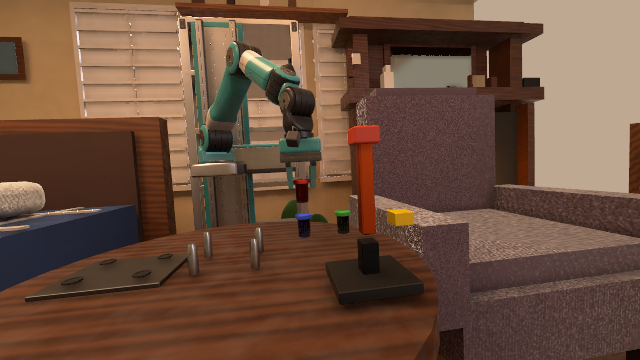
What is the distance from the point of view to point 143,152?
4.590ft

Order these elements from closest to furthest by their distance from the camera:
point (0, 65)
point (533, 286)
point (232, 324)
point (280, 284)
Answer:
point (232, 324) → point (280, 284) → point (533, 286) → point (0, 65)

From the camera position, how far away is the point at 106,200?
53.23 inches

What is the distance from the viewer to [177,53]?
8.354 ft

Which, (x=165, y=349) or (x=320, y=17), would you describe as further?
(x=320, y=17)

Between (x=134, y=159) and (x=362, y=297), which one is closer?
(x=362, y=297)

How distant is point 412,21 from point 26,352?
3.002m

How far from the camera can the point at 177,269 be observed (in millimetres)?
443

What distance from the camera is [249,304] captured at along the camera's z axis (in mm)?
319

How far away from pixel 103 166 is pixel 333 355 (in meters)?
1.644

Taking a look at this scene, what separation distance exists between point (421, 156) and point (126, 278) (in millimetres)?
1221

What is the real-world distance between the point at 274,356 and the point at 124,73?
10.525ft

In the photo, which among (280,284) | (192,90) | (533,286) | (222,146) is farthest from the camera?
(192,90)

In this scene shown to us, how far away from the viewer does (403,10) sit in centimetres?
294.3

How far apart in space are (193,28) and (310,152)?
96.6 centimetres

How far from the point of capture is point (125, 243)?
4.029ft

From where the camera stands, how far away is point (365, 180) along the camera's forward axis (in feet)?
1.101

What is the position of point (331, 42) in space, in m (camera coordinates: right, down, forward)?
(0.125, -1.497, 2.698)

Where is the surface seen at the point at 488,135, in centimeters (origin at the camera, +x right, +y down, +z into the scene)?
(88.6, -23.4, 130.4)

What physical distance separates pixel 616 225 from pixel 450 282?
2.383 ft

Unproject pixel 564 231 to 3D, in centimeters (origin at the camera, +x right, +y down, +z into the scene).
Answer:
(85.8, 18.1, 87.0)

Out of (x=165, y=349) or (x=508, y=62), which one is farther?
(x=508, y=62)

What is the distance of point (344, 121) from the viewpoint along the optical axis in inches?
111.37
